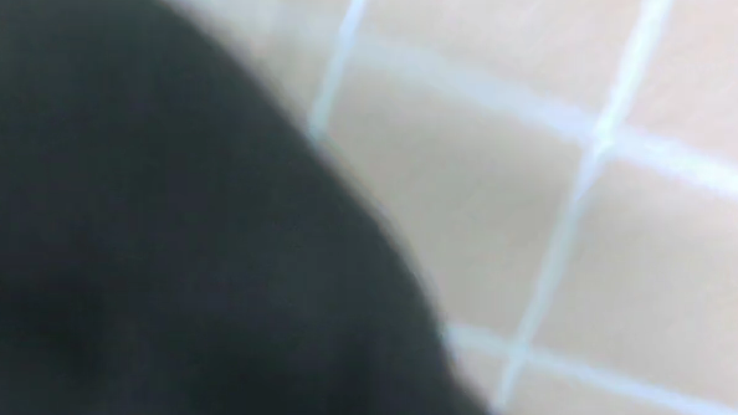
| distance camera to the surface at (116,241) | 17.2 centimetres |
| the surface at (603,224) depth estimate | 18.0 centimetres |
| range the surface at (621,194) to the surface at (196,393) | 7.5 centimetres |
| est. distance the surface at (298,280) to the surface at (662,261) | 5.9 centimetres |
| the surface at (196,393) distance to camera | 18.2 centimetres |
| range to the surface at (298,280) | 17.8 centimetres |
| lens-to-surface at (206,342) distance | 17.8 centimetres |
